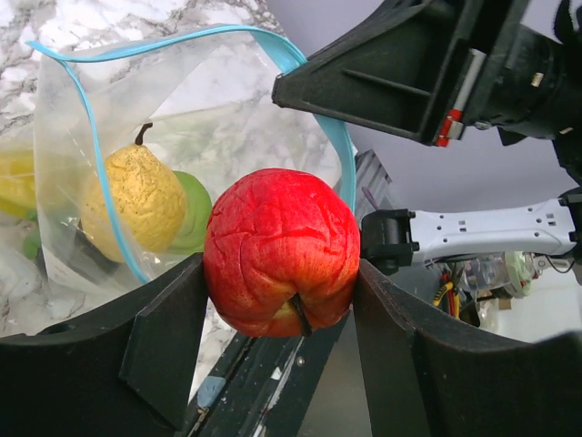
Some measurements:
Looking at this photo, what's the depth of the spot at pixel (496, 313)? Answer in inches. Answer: Approx. 93.7 inches.
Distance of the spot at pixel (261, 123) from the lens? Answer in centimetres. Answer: Approx. 55.9 centimetres.
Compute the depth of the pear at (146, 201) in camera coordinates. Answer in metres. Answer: Approx. 0.230 metres.
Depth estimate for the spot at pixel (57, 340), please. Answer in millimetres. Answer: Approx. 62 millimetres.
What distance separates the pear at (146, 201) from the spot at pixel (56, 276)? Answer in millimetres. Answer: Approx. 76 millimetres.
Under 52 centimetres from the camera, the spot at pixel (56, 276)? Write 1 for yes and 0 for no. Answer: 1
